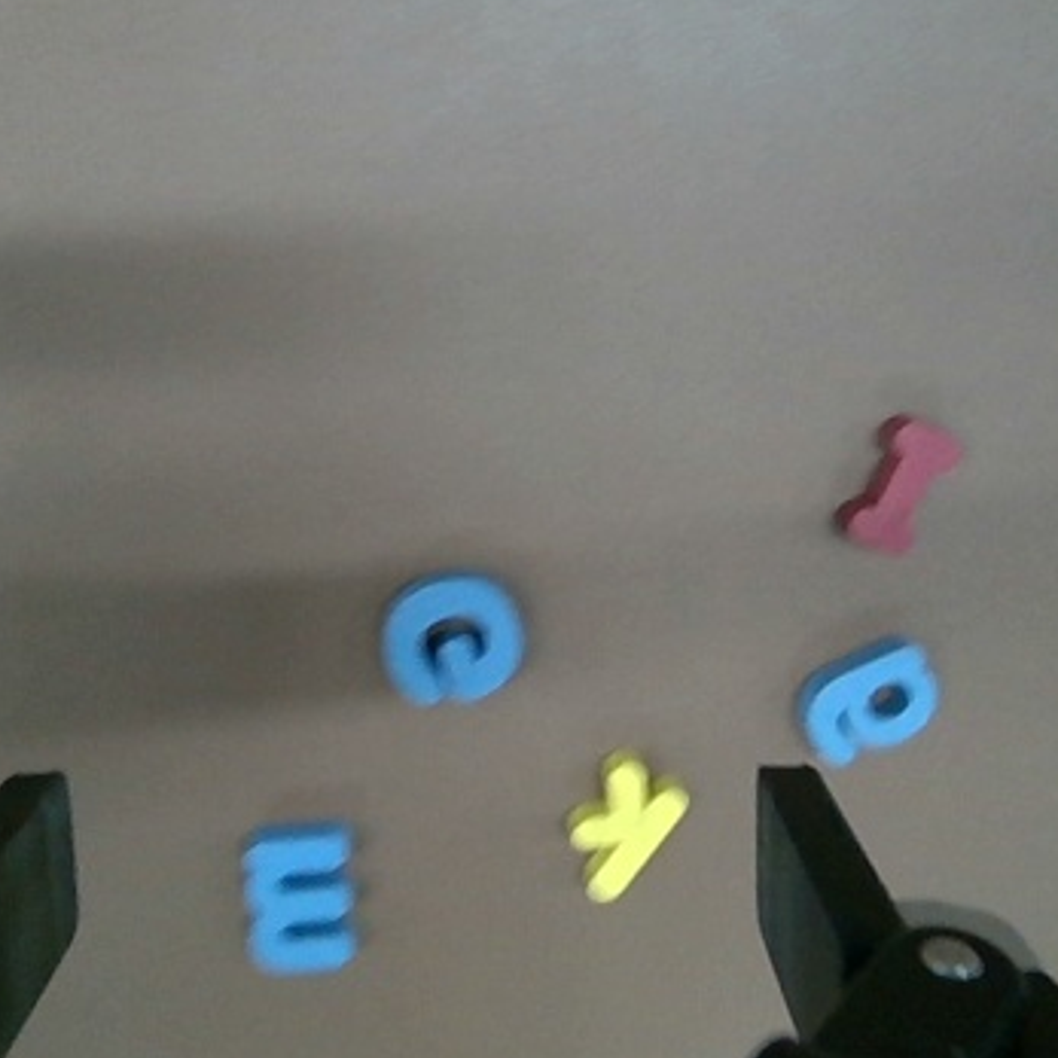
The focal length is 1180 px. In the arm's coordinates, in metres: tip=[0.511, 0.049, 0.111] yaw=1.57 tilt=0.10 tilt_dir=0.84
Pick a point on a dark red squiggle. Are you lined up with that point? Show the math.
Dark red squiggle: at (897, 483)
Spot straight below the gripper: (404, 523)
Error right in the image: about 0.117 m
Error up in the image: about 0.007 m
Image right, in the arm's axes = (cos(yaw), sin(yaw)) = (cos(1.57), sin(1.57)) = (0.001, 1.000)
Image up, in the arm's axes = (-sin(yaw), cos(yaw)) = (-1.000, 0.001)
Move = error right * image right + error up * image up = 0.117 * (0.001, 1.000) + 0.007 * (-1.000, 0.001) = (-0.007, 0.117) m
New position = tip + move = (0.511, 0.049) + (-0.007, 0.117) = (0.504, 0.166) m
Length of the move = sqrt((-0.007)^2 + 0.117^2) = 0.117 m
Lined up (within 0.02 m)? 0.117 >= 0.02, so no
